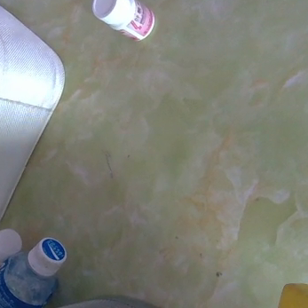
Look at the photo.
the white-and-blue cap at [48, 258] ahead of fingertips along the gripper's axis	18.2 cm
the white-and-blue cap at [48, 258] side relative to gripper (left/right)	left
